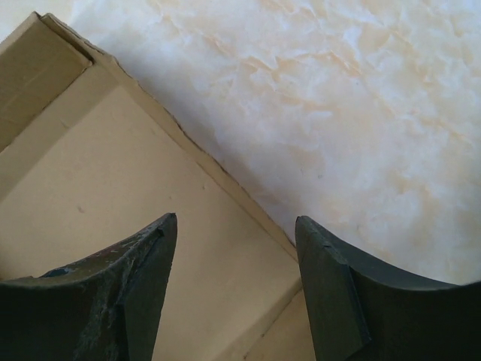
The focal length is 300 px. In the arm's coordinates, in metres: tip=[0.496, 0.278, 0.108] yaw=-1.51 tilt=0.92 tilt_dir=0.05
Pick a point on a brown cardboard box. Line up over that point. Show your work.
Brown cardboard box: at (98, 161)
Spot straight below the gripper: (233, 213)
Offset right in the picture ~ -0.107 m
Offset up in the picture ~ 0.040 m
Picture right, in the arm's axes = (cos(yaw), sin(yaw)) = (cos(-1.51), sin(-1.51)) = (0.061, -0.998)
Picture up, in the arm's axes = (-sin(yaw), cos(yaw)) = (0.998, 0.061)
Move = offset right * picture right + offset up * picture up = -0.107 * (0.061, -0.998) + 0.040 * (0.998, 0.061) = (0.033, 0.109) m
Goal = tip + move = (0.496, 0.278) + (0.033, 0.109) = (0.529, 0.387) m
Distance to move = sqrt(0.033**2 + 0.109**2) = 0.114 m
Lined up already (within 0.02 m)? 0.114 >= 0.02, so no
